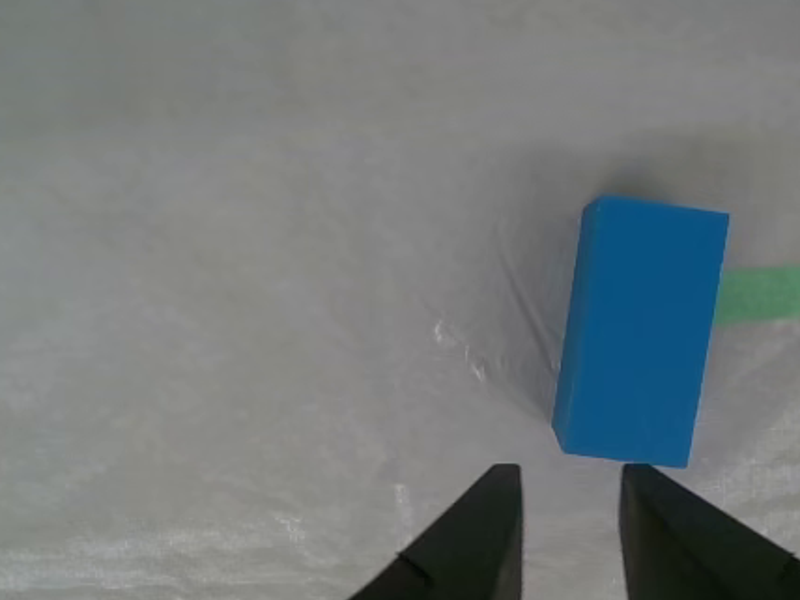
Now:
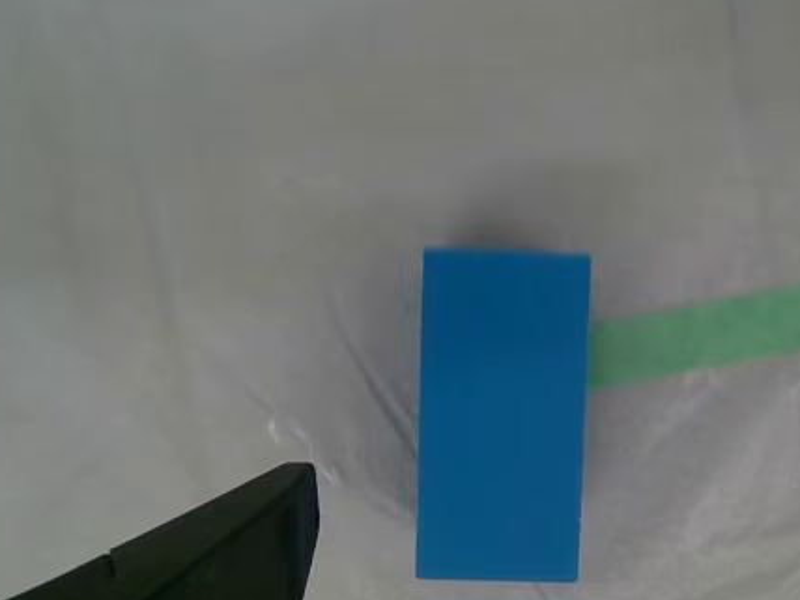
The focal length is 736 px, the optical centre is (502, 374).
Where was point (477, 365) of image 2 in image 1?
[632, 292]
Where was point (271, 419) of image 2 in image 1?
[438, 323]
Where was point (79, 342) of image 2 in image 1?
[288, 244]
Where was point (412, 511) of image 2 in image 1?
[542, 409]
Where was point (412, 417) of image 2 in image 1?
[552, 333]
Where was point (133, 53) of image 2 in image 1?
[360, 8]
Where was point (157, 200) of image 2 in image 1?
[366, 133]
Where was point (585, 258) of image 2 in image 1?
[726, 216]
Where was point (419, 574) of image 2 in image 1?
[566, 450]
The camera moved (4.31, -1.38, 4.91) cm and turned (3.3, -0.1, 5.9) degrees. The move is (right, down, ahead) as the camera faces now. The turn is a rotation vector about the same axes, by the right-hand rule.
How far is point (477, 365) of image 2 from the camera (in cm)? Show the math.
Same point in image 1: (632, 292)
Lens distortion: small
With the camera's turn undone = (632, 292) rotated by (-3.3, 0.1, -5.9) degrees = (626, 322)
Parallax in x = 626 - 477 = 149 px
Pixels from centre = 626 - 502 = 124 px
Depth = (focal length * move right - pixels from centre * move ahead) / parallax = (736 * 4.31 - 124 * 4.91) / 149 = (3172.16 - 608.84) / 149 = 2563.32 / 149 = 17.2 cm
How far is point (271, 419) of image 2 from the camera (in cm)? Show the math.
Same point in image 1: (438, 323)
Lens distortion: small
With the camera's turn undone = (438, 323) rotated by (-3.3, 0.1, -5.9) degrees = (437, 372)
Parallax in x = 437 - 271 = 166 px
Pixels from centre = 437 - 502 = -65 px
Depth = (focal length * move right - pixels from centre * move ahead) / parallax = (736 * 4.31 - (-65) * 4.91) / 166 = (3172.16 - (-319.15)) / 166 = 3491.31 / 166 = 21.0 cm
